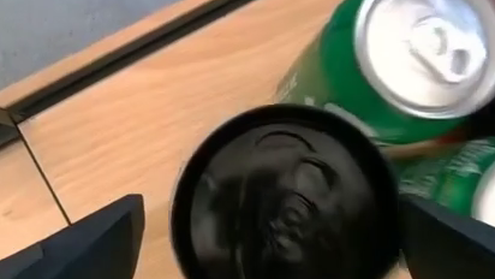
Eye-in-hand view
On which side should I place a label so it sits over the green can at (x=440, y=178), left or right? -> Right
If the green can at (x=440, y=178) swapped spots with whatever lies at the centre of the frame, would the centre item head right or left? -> Right
